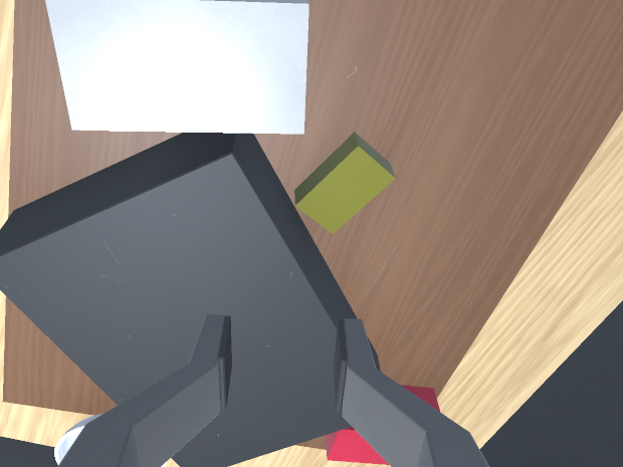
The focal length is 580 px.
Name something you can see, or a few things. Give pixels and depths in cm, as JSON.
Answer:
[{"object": "box", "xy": [174, 265], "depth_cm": 32.7}, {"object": "block", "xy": [344, 184], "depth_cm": 34.8}]

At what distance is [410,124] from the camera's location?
0.349 m

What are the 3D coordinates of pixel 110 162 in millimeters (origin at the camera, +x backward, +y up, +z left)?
(-353, 44, 123)

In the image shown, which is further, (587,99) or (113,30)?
(587,99)

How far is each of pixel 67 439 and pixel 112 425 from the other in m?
0.403

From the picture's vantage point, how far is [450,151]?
361 millimetres

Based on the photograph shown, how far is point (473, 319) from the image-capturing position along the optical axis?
445 millimetres

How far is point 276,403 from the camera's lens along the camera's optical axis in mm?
398

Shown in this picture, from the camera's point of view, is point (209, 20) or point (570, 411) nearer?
point (209, 20)

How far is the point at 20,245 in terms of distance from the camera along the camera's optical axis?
0.315 meters

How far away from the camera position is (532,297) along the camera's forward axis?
436 mm

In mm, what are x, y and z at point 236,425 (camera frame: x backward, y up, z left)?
(-410, -136, 53)

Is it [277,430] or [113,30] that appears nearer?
[113,30]

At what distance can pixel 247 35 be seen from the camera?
24.2cm

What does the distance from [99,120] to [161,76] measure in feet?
0.118

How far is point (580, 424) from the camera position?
202.0cm

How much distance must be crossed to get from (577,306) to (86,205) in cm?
35.8

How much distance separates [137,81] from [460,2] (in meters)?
0.177
